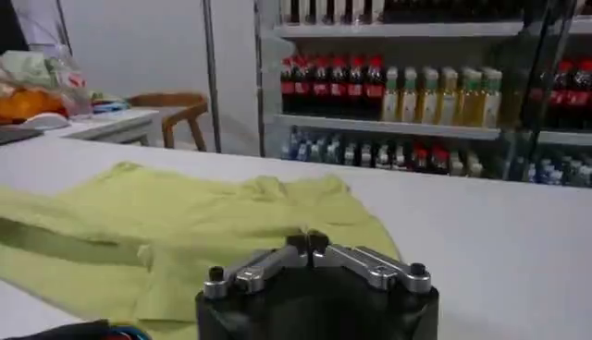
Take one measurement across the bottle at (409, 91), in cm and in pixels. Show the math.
Real size ~ 20.9 cm
Endpoints: (405, 122), (412, 68)
Apparent size = sqrt((412 - 405)**2 + (122 - 68)**2) = 54 px
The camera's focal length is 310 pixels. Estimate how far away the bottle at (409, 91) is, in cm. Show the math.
Depth = focal length * real size / apparent size = 310 * 20.9 / 54 = 120.0 cm
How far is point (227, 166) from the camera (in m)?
0.587
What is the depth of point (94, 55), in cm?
226.8
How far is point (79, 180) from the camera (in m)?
0.527
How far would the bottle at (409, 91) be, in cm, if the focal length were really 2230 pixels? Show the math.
Depth = focal length * real size / apparent size = 2230 * 20.9 / 54 = 863.1 cm
